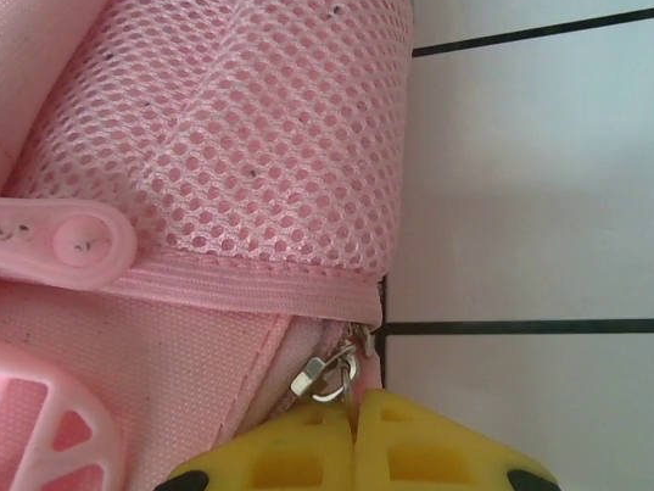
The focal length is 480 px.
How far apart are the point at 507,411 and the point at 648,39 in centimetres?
12.4

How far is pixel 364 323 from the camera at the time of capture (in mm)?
97

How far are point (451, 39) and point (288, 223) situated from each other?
117mm

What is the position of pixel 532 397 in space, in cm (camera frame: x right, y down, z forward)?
(5.6, 4.1, 12.9)

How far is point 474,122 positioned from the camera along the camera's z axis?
158mm

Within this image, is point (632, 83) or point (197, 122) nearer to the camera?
point (197, 122)

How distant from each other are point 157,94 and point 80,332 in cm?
5.0

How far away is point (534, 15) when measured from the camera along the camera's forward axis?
0.533 ft

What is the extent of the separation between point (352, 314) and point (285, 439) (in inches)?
1.08

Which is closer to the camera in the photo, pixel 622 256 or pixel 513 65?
pixel 622 256

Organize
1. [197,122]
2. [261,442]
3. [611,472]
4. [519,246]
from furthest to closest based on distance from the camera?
[519,246] → [611,472] → [197,122] → [261,442]

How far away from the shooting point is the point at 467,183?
6.01 inches

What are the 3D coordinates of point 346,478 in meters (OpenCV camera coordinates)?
(0.003, 0.030, 0.062)

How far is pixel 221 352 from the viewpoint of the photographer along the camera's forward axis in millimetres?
87

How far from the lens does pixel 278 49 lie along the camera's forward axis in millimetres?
100

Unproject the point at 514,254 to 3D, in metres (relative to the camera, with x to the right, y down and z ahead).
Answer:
(0.056, 0.003, 0.141)

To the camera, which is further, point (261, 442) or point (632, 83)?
point (632, 83)

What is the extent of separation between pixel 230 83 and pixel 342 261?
0.04 m

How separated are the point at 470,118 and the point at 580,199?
44 mm

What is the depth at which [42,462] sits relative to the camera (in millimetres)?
76

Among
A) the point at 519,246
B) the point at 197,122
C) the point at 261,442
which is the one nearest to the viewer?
the point at 261,442

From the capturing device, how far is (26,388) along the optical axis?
0.262 feet

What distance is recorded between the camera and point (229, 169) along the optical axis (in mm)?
93
